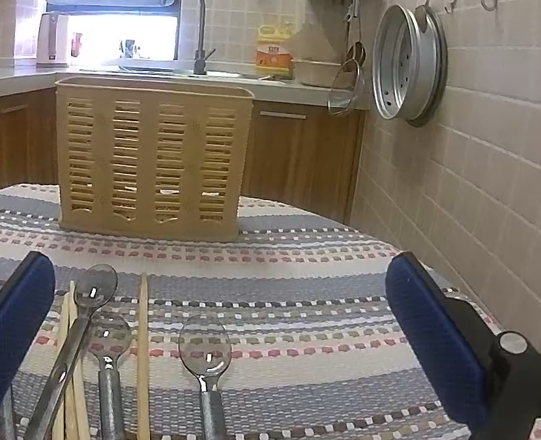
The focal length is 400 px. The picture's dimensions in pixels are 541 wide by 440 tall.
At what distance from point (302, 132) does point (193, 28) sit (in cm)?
80.0

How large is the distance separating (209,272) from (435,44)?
63.4 cm

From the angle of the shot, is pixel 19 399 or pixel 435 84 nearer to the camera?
pixel 19 399

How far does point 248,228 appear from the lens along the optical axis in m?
0.434

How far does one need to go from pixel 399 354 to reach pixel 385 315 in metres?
0.049

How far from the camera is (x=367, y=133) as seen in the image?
1208mm

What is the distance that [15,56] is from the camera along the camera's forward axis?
54.40 inches

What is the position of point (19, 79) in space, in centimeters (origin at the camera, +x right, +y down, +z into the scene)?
(-69.4, -36.9, 90.3)

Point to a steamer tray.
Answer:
[410, 72]

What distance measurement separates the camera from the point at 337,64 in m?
1.193

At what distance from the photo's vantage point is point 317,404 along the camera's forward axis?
0.746 ft

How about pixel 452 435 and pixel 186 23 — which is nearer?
pixel 452 435

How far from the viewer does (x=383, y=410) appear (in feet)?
0.740

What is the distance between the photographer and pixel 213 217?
391mm

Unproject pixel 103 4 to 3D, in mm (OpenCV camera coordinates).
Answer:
(-761, -975, 1532)

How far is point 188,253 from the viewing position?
0.368m

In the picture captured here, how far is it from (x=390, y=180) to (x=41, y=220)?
0.844 meters

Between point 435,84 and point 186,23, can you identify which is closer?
point 435,84

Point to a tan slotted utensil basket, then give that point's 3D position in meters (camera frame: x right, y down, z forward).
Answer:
(154,161), at (-0.105, -0.052, 0.352)
